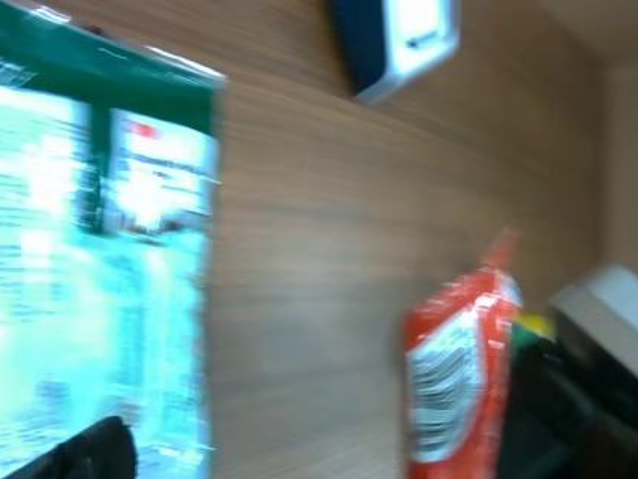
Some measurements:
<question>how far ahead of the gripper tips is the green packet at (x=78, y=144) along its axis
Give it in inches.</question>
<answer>approximately 7.3 inches</answer>
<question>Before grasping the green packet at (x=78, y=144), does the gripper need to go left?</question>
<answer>yes</answer>
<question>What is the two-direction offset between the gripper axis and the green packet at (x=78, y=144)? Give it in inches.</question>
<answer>left 5.7 inches, then up 0.8 inches</answer>
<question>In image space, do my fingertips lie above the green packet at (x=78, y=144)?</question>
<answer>no</answer>
